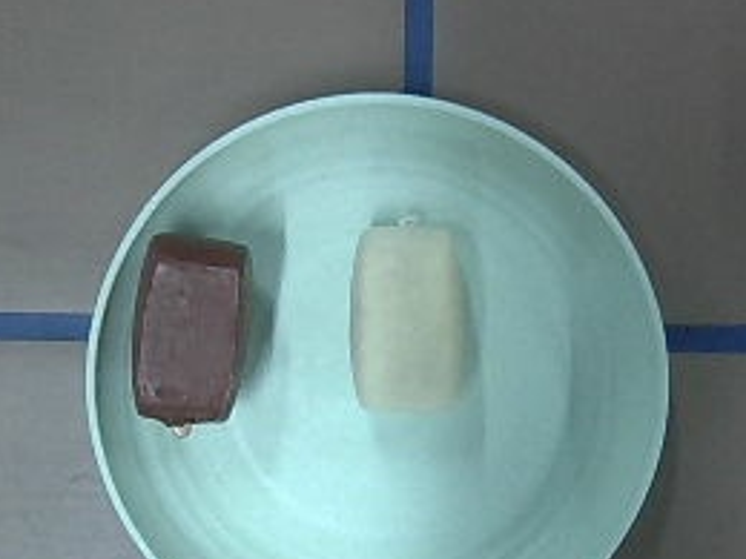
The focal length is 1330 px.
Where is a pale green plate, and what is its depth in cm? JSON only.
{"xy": [354, 537], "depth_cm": 48.5}
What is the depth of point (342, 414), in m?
0.478
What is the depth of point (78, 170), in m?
0.468
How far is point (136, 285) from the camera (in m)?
0.461
